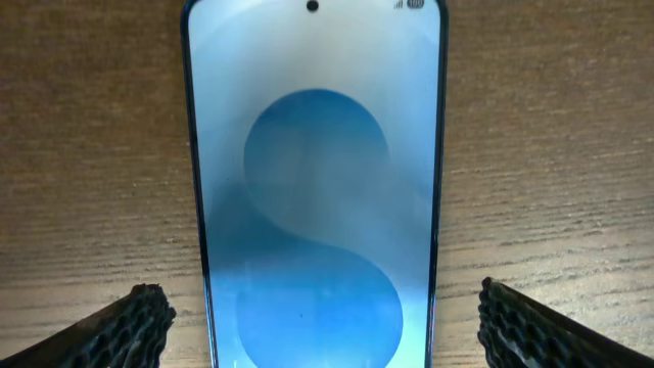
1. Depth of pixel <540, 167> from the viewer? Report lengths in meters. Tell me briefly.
The distance between the lens and pixel <540, 167> is 0.110 m.
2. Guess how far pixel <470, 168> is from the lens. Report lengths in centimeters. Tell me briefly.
From the lens, pixel <470, 168> is about 11.1 cm away.
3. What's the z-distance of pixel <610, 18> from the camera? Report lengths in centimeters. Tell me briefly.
The depth of pixel <610, 18> is 10.2 cm.
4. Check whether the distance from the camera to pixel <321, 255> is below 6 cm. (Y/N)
N
